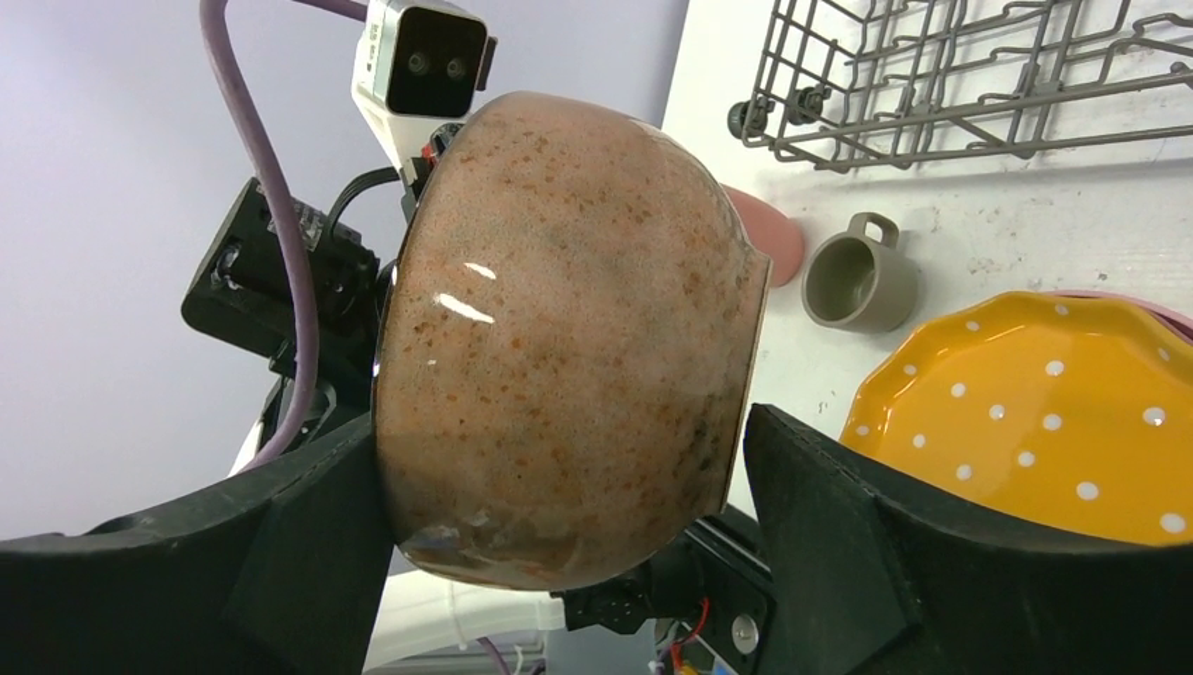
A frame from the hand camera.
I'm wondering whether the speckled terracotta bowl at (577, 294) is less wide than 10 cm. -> yes
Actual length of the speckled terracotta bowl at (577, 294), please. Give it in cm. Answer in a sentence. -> The span of the speckled terracotta bowl at (577, 294) along its longest direction is 9.9 cm.
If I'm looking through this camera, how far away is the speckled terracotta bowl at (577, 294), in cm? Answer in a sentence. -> From the viewpoint of this photo, the speckled terracotta bowl at (577, 294) is 10.8 cm away.
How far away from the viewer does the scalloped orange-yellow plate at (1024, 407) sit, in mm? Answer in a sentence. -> The camera is separated from the scalloped orange-yellow plate at (1024, 407) by 301 mm.
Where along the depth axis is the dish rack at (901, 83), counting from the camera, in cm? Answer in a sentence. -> The dish rack at (901, 83) has a depth from the camera of 45.9 cm.
